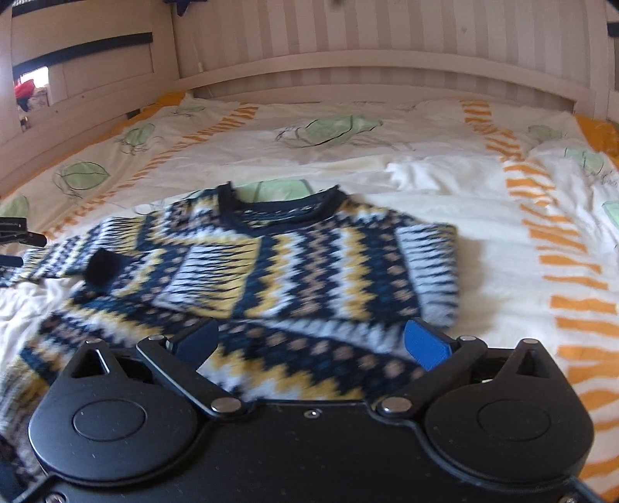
> Who's farther from the camera here, pixel (278, 107) or pixel (162, 261)? Answer in a sentence.
Pixel (278, 107) is the farther one.
> How far does the camera sit from pixel (487, 163) in centimeters? Tell me briefly.
About 40.5 cm from the camera.
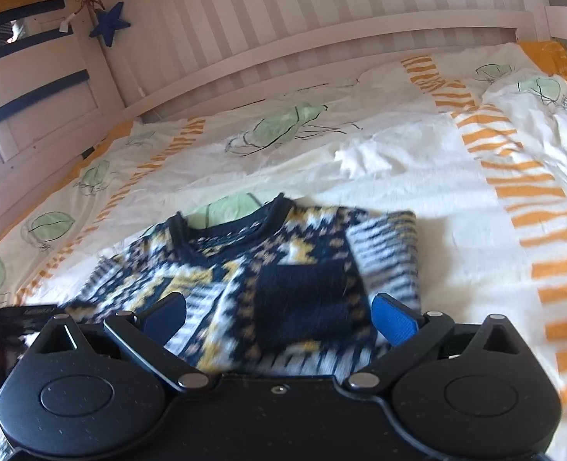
> Who's farther from the camera here, pixel (183, 61) or pixel (163, 110)? Answer in a sentence.
Pixel (163, 110) is the farther one.
> How far does the camera sit from pixel (122, 279) in centimeters? Tell me briefly.
About 35.2 cm from the camera.
